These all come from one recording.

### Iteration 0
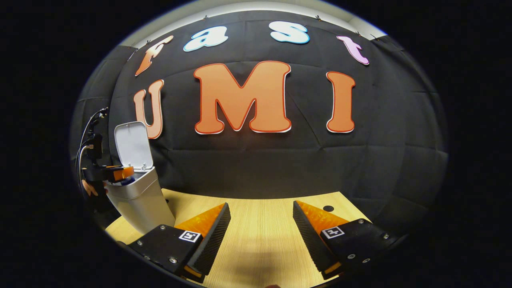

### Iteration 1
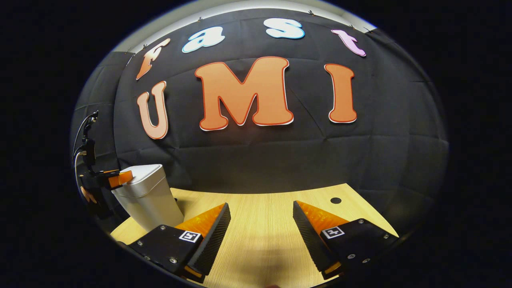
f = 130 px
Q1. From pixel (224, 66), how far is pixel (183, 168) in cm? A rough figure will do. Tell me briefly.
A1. 59 cm or so.

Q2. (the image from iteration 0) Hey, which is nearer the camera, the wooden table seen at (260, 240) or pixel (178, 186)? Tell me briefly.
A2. The nearer one is the wooden table seen at (260, 240).

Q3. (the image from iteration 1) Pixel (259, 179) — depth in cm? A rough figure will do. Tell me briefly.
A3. I'd estimate 58 cm.

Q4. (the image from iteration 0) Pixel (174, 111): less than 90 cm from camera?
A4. yep

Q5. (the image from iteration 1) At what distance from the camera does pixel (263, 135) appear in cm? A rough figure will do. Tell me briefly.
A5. Maybe 50 cm.

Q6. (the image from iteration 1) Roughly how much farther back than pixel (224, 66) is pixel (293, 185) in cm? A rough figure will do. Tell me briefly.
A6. The gap is 17 cm.

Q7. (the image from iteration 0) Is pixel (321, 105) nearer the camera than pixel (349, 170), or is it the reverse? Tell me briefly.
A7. Pixel (321, 105).

